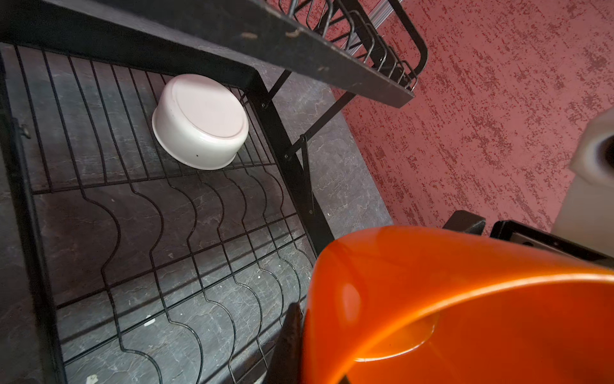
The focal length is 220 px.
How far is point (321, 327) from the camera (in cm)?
6.4
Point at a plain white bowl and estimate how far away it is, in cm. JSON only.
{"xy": [199, 119], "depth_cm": 24.5}
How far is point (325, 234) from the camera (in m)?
0.335
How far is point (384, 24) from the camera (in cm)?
65.6
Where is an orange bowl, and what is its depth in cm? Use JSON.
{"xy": [431, 306], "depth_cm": 5.1}
